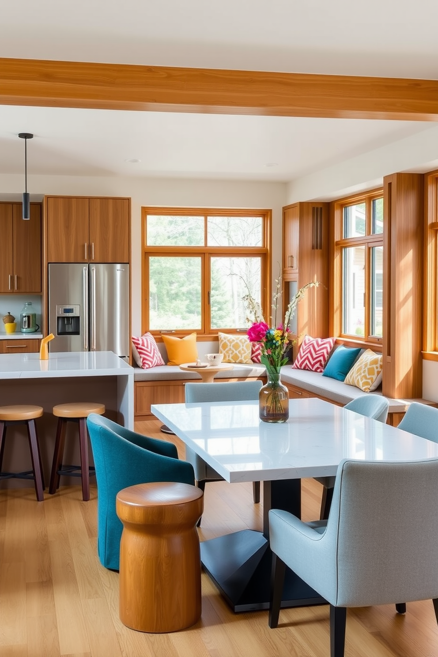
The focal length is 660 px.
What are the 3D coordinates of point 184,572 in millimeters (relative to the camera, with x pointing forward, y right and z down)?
(2627, -135, 962)

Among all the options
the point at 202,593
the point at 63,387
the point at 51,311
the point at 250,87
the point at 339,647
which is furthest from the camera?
the point at 51,311

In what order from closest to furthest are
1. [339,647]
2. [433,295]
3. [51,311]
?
[339,647], [433,295], [51,311]

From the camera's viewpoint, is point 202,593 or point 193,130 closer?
point 202,593

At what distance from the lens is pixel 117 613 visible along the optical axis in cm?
280

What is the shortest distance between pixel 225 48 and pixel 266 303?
5.04 metres

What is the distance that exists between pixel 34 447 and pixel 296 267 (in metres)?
4.15

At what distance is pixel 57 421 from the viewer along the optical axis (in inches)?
186

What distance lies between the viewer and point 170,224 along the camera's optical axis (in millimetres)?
7984

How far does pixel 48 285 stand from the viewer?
7023mm

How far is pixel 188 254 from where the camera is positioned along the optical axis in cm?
805

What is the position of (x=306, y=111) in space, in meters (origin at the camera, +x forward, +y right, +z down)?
(3.77, 0.49, -1.23)

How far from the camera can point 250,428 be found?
3.11 m

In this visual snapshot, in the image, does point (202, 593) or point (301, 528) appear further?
point (202, 593)

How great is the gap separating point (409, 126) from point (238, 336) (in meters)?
3.56

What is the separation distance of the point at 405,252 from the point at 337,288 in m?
1.88

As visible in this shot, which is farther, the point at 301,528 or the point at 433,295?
the point at 433,295

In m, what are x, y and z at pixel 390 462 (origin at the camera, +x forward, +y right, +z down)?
(2.04, 0.52, 0.41)

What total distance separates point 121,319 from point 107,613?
4.58 metres

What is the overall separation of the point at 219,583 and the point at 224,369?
3.81 metres

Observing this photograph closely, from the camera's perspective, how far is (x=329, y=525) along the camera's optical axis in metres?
2.13

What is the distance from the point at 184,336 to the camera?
8031 millimetres

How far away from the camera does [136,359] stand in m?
7.47
